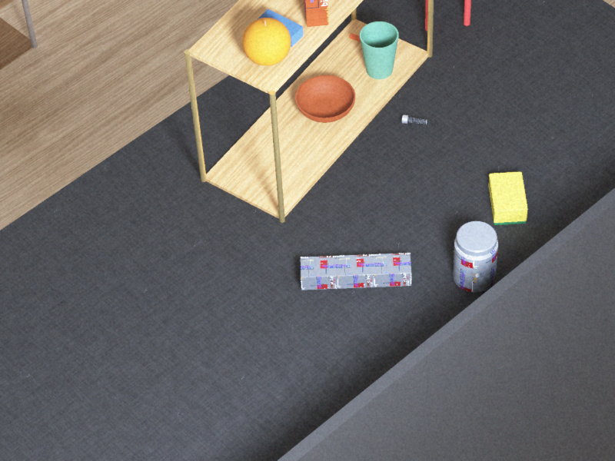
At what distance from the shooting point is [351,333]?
295.0cm

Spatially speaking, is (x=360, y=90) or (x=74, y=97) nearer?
(x=360, y=90)

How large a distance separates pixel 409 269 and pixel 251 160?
1.291 feet

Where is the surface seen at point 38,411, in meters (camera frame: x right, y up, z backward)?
(-0.438, -0.294, -2.876)

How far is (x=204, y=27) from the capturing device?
187.70 inches

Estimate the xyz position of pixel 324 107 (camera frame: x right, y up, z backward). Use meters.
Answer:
(0.032, 0.228, -3.265)

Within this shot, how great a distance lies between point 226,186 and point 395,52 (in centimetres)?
41.4

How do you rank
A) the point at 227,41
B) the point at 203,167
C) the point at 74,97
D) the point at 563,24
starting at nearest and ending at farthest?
the point at 227,41 → the point at 203,167 → the point at 563,24 → the point at 74,97

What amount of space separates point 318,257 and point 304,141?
294 mm

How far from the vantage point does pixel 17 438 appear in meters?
2.845

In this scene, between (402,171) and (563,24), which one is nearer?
(402,171)

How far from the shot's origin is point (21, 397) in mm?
2895

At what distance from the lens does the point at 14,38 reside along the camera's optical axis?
15.569 ft

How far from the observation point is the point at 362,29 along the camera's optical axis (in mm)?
3266

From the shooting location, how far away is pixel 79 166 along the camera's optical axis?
4467mm

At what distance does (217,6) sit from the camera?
4817 mm

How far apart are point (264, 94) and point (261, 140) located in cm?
12.3
